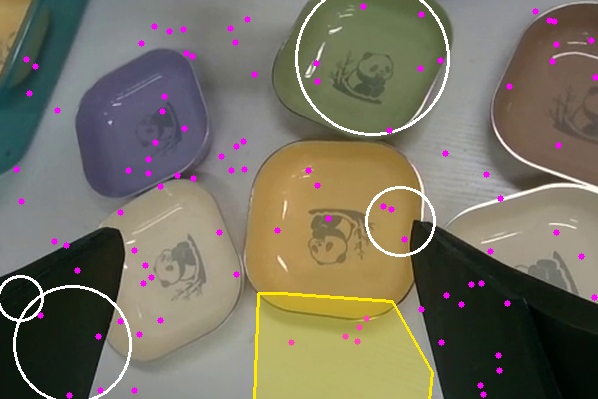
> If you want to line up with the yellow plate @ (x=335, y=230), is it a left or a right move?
Right
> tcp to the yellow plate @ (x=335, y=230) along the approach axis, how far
15.8 centimetres
